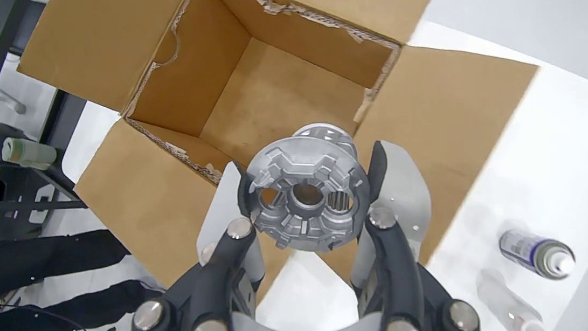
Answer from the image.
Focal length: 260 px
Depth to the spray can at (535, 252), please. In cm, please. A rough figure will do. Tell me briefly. Maybe 28 cm.
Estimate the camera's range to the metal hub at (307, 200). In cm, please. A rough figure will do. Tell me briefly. 12 cm from the camera.
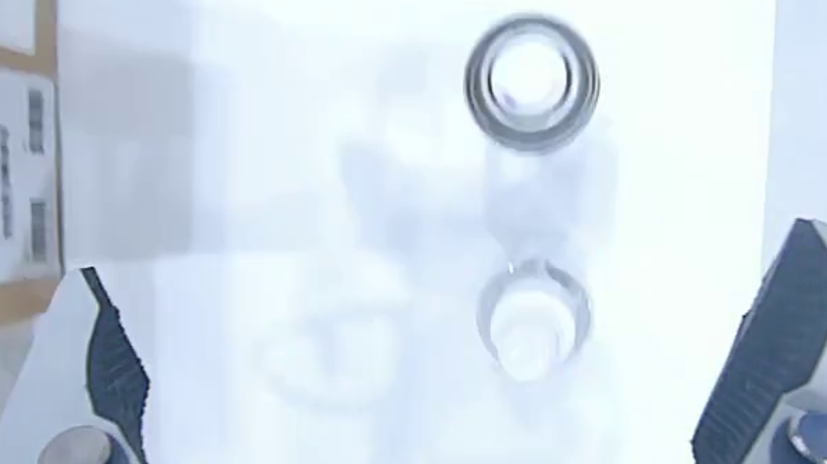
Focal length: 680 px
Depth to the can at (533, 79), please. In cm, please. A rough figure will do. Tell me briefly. Maybe 21 cm.
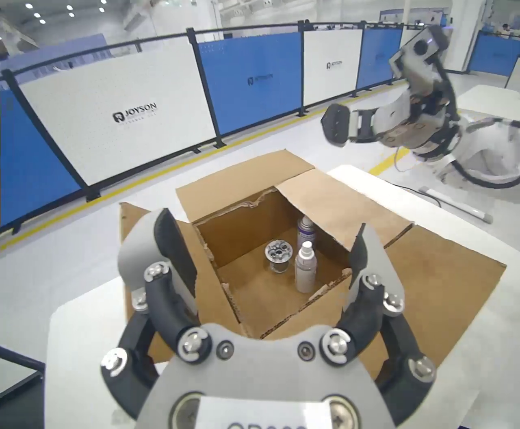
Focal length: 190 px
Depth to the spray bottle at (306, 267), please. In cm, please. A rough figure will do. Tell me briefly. Maybe 34 cm.
